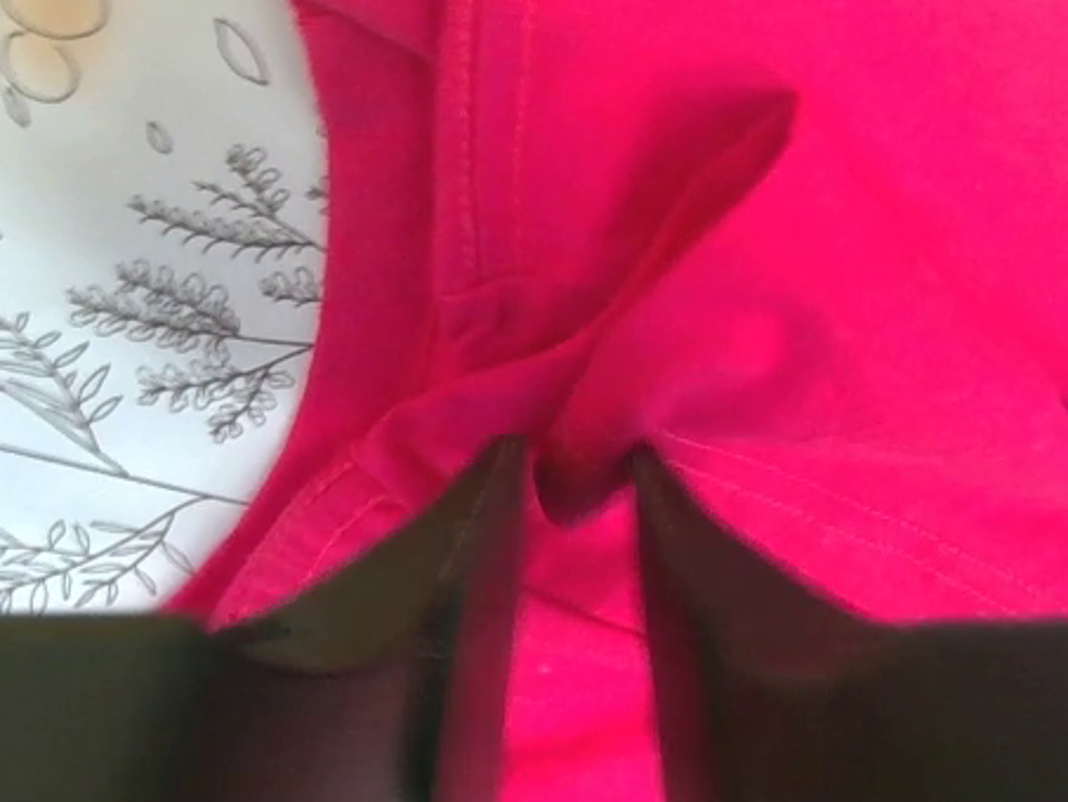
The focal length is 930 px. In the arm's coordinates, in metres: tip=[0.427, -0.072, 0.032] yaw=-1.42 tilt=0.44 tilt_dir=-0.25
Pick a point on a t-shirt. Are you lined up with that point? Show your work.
T-shirt: at (835, 246)
Going straight down, the gripper lands at: (570, 455)
Offset right in the picture ≈ 0.042 m
Offset up in the picture ≈ 0.033 m
Picture right, in the arm's axes = (cos(yaw), sin(yaw)) = (cos(-1.42), sin(-1.42)) = (0.150, -0.989)
Picture up, in the arm's axes = (-sin(yaw), cos(yaw)) = (0.989, 0.150)
Move = offset right × picture right + offset up × picture up = 0.042 × (0.150, -0.989) + 0.033 × (0.989, 0.150) = (0.039, -0.037) m
Goal = tip + move = (0.427, -0.072) + (0.039, -0.037) = (0.466, -0.109) m
Length of the move = √(0.039² + (-0.037)²) = 0.054 m
Lined up (within 0.02 m)? 0.054 ≥ 0.02, so no
